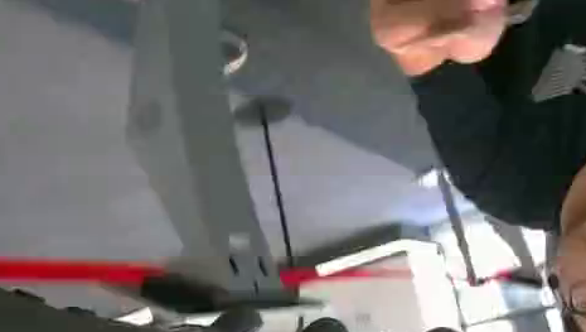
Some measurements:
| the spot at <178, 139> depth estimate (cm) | 134 |
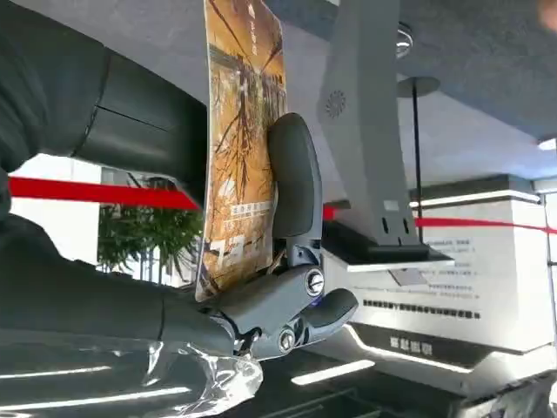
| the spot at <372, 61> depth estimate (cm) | 129 |
